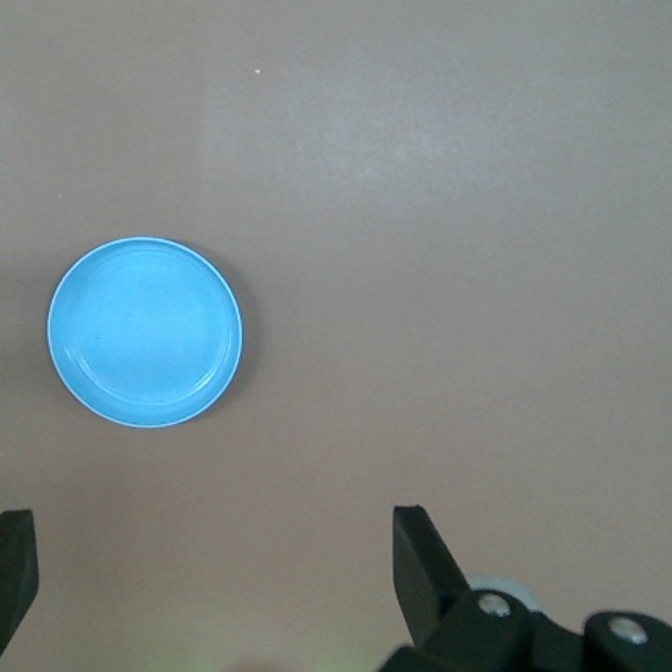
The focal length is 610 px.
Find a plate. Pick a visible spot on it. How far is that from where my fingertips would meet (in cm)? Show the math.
Where the fingertips would meet: at (215, 518), depth ≈ 16.4 cm
Plate: at (145, 317), depth ≈ 62.6 cm
Ahead = object depth - fingertip depth = 62.6 - 16.4 = 46.2 cm
Right of the fingertips ≈ -10.2 cm
Down from the fingertips ≈ -3.9 cm
Straight-line distance = √(ahead² + right² + down²) = √(46.2² + (-10.2)² + (-3.9)²) = 47.5 cm
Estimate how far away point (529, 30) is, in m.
0.580
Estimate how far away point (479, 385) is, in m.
0.637
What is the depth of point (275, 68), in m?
0.591
